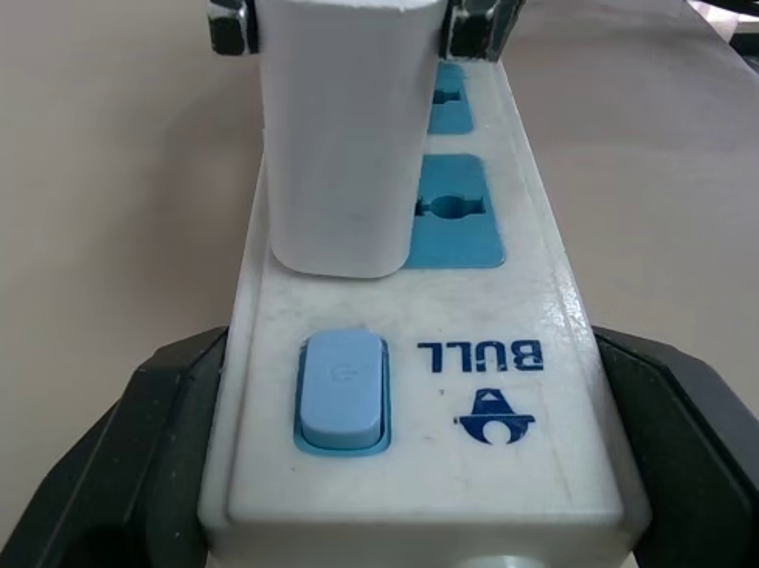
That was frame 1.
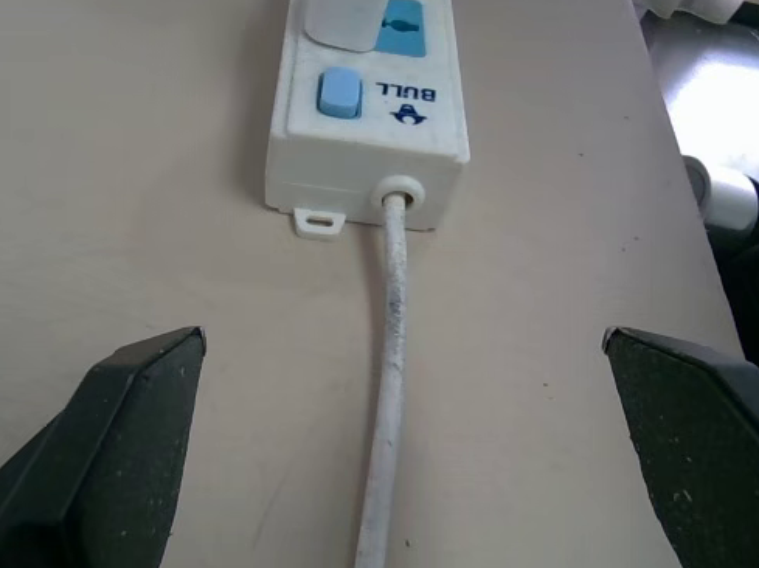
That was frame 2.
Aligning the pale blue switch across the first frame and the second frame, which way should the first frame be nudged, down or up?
up
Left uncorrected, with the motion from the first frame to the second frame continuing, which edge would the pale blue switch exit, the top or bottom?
top
